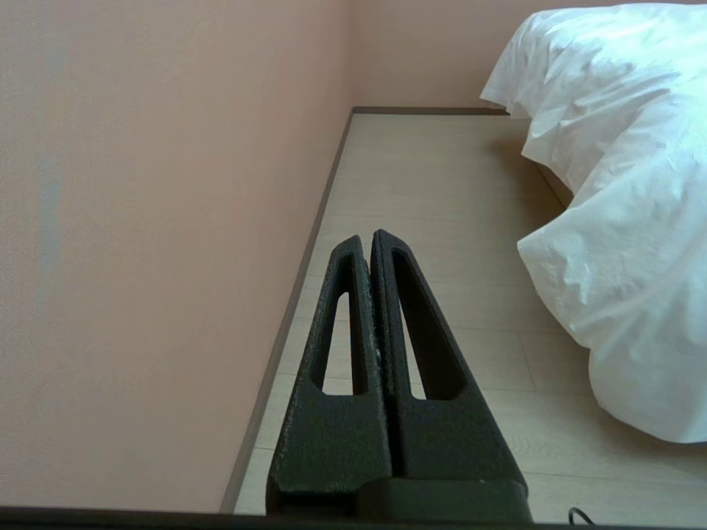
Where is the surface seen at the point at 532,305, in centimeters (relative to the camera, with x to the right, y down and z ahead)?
(46.8, 10.7, 127.7)

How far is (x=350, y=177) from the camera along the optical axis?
2.079 meters

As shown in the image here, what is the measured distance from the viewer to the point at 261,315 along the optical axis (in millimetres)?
952

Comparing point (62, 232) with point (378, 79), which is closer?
point (62, 232)

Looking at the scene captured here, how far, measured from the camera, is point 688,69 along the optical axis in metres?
0.822

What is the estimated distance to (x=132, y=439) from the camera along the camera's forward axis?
462mm

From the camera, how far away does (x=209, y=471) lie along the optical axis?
68.4 cm

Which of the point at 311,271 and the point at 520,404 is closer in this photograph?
the point at 520,404

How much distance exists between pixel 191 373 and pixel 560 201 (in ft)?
5.389

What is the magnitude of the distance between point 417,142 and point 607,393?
1.899 meters

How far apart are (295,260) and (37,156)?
0.966 m

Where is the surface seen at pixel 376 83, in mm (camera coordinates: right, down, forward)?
(138, -1101, 2921)

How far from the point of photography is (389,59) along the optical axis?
2.841 metres

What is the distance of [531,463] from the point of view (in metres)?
0.862

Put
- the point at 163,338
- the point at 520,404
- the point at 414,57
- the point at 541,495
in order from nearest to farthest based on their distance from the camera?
the point at 163,338 < the point at 541,495 < the point at 520,404 < the point at 414,57

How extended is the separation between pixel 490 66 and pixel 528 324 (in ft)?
6.962

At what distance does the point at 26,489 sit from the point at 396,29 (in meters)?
2.892

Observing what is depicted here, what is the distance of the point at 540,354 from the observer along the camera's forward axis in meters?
1.112

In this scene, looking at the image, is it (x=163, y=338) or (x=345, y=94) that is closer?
(x=163, y=338)

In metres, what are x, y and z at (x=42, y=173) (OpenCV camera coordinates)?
(-0.219, -0.065, 0.323)

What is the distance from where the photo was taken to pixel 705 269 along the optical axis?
0.674 m

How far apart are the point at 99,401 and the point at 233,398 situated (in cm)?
39.5

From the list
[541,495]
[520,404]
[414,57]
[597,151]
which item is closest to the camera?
[541,495]
